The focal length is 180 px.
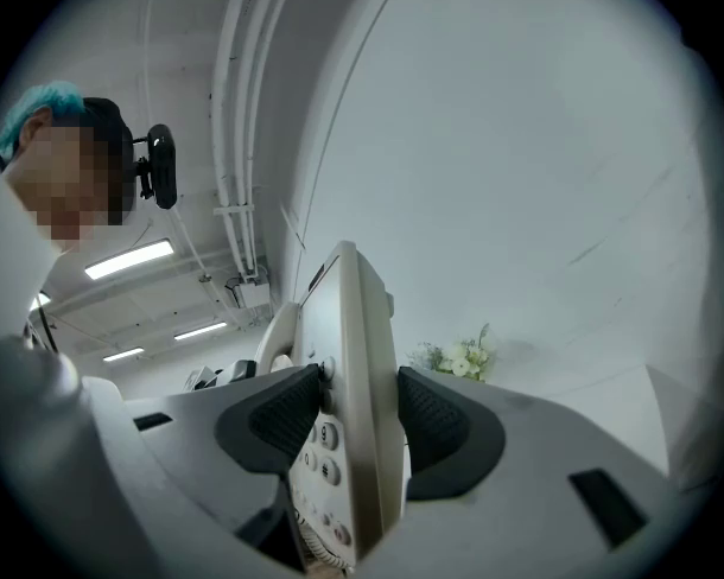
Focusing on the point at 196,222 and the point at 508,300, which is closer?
the point at 508,300

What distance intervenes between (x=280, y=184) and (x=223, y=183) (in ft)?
2.000

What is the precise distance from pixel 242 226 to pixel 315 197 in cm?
120.6

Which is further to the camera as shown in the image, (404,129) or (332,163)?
(332,163)

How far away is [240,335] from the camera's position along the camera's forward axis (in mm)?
4664

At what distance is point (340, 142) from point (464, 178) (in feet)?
2.205

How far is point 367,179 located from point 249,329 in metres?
5.717

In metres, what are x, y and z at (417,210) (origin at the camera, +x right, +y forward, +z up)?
(0.179, 0.535, 0.253)

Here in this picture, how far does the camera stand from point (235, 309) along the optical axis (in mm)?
3837

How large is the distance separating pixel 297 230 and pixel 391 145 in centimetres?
126.6

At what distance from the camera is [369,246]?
78.6cm

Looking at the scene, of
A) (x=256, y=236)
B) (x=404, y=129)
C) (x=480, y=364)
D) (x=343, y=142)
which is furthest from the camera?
(x=256, y=236)

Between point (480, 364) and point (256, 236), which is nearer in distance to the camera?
point (480, 364)

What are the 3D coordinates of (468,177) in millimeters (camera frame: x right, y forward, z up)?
(274, 374, 283)

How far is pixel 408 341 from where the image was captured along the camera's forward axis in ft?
2.448

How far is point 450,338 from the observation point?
56.7cm

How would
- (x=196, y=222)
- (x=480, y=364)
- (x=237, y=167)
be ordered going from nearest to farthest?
(x=480, y=364) < (x=237, y=167) < (x=196, y=222)

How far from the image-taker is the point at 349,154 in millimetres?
703

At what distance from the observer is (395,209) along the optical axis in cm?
60.4

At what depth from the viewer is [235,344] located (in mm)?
4462

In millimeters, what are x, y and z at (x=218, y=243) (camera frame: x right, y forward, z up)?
(-2342, 2392, 737)

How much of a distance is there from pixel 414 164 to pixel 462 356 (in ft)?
1.812

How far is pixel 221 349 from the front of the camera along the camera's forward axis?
421.7 cm
